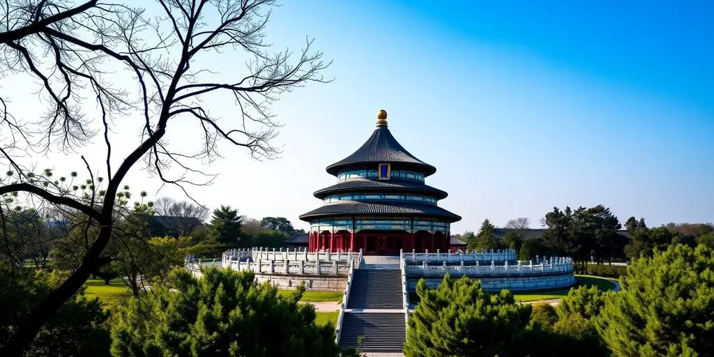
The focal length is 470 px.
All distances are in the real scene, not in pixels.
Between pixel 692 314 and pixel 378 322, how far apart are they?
39.1ft

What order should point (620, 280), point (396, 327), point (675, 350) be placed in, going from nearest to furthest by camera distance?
point (675, 350)
point (620, 280)
point (396, 327)

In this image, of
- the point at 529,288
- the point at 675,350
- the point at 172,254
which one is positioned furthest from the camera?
the point at 529,288

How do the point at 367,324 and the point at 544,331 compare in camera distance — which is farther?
the point at 367,324

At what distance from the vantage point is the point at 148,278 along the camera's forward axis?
307 inches

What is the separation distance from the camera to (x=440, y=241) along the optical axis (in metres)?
43.2

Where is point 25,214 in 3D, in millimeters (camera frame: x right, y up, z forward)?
(-5956, -645, 8461)

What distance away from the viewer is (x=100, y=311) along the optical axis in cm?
1141

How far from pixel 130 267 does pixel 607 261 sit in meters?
79.8

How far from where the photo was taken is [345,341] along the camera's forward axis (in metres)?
19.4

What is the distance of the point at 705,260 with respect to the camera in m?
13.6

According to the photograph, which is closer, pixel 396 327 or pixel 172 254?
pixel 396 327

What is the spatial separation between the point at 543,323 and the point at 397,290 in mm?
8907

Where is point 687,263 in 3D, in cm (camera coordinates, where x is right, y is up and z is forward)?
(956, -247, 1363)

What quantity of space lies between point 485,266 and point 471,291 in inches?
686

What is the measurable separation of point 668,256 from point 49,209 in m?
15.7

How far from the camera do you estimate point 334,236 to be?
4188 cm

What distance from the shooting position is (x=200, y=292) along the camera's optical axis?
26.2 feet

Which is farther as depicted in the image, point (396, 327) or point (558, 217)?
point (558, 217)

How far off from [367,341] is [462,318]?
7949 mm

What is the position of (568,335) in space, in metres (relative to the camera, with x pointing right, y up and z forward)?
(6.89, -5.09, 15.33)

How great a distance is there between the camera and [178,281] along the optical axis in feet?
26.8

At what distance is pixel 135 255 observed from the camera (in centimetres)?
1484
